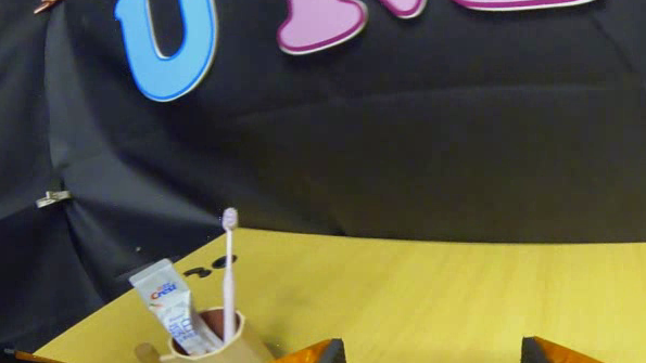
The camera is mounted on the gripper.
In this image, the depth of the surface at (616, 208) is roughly 28.6 centimeters.
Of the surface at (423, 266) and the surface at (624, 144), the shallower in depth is the surface at (624, 144).
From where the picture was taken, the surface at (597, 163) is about 27.8 centimeters away.
